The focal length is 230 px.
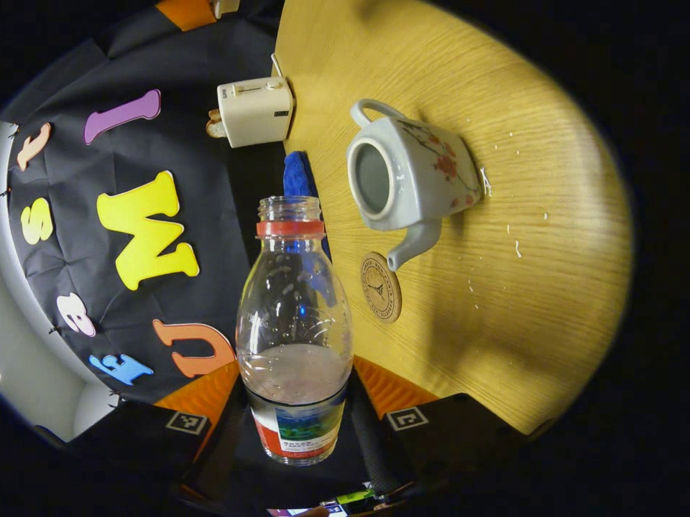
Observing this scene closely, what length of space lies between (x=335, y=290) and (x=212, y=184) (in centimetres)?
59.8

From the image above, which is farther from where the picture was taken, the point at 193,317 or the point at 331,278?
the point at 193,317

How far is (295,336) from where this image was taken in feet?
0.291

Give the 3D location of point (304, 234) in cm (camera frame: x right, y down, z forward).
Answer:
(-1.7, -1.2, 9.5)

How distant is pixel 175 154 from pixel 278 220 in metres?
0.667

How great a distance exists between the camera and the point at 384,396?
0.089 m

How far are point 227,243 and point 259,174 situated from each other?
0.772ft

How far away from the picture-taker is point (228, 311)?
1.951 feet

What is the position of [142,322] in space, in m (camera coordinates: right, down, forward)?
(-0.657, 0.244, 0.513)

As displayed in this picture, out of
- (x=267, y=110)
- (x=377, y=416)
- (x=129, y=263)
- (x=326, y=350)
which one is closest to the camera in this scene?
(x=377, y=416)

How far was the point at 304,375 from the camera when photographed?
0.287ft

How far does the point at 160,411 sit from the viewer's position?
4.7 cm

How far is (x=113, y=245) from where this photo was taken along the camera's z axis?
0.434 m

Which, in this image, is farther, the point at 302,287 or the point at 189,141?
the point at 189,141

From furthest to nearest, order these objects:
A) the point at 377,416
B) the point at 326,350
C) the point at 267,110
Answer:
the point at 267,110 > the point at 326,350 > the point at 377,416

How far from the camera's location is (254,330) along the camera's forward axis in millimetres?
88

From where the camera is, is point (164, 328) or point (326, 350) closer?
point (326, 350)

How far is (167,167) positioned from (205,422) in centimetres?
71.6

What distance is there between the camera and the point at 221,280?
1.879ft

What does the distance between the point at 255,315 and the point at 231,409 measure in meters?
0.054

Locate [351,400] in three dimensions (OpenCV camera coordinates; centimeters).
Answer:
(0.8, 8.4, 10.0)

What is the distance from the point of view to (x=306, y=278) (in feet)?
0.314

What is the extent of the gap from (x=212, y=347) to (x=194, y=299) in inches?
8.05
